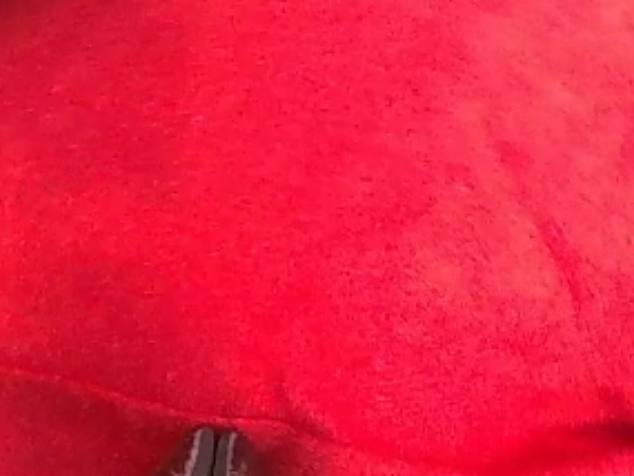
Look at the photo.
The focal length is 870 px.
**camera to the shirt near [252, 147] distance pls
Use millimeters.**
134 mm.

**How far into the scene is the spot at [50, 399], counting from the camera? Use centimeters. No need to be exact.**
13 cm.

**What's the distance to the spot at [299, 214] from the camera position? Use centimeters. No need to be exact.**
13 cm.

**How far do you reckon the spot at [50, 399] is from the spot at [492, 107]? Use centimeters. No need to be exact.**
8 cm.

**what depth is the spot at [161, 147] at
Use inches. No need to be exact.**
5 in.

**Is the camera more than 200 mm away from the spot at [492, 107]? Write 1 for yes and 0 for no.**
0

